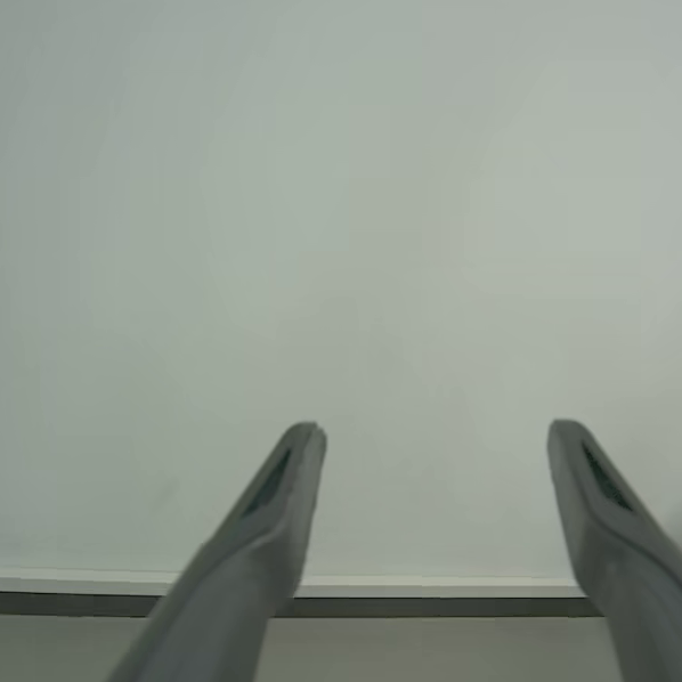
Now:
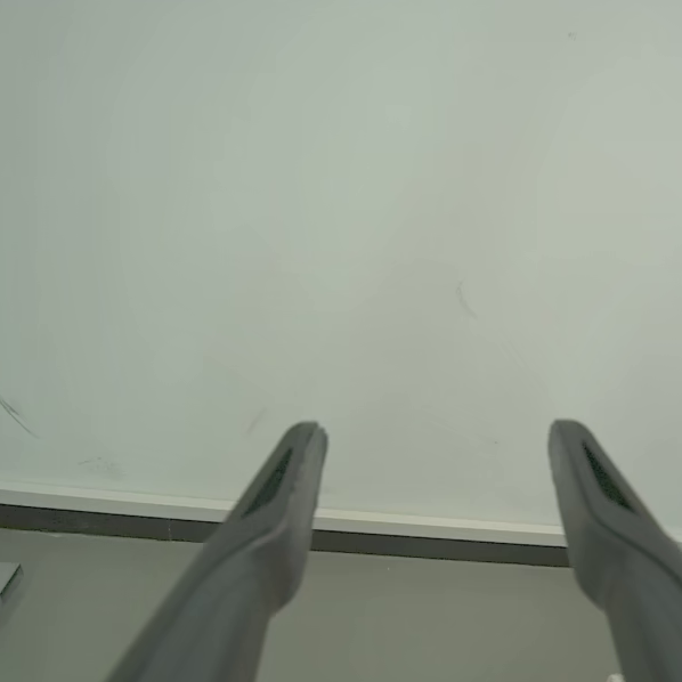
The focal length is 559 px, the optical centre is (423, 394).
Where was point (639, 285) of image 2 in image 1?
[560, 345]
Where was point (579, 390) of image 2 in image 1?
[507, 446]
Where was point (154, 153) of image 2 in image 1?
[53, 219]
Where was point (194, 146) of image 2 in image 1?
[97, 212]
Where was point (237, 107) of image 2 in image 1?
[143, 174]
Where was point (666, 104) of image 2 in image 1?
[579, 174]
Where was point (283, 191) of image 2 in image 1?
[195, 257]
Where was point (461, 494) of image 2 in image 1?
[393, 552]
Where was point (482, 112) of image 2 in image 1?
[399, 181]
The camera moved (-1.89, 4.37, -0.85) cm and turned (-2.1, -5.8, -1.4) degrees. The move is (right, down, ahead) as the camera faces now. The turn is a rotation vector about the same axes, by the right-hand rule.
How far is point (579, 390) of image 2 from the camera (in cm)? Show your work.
Match in image 1: (507, 446)
Lens distortion: small
Corrected for the turn = (507, 446) rotated by (2.1, 5.8, 1.4) degrees = (565, 429)
Disparity in y = 429 - 390 = 39 px
Pixels from centre = 429 - 394 = 35 px
Depth = (focal length * move down - pixels from centre * move ahead) / disparity = (559 * 4.37 - 35 * (-0.85)) / 39 = (2442.83 - (-29.75)) / 39 = 2472.58 / 39 = 63.4 cm
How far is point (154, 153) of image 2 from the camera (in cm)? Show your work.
Match in image 1: (53, 219)
Lens distortion: too large to triangulate
Depth: about 49.0 cm
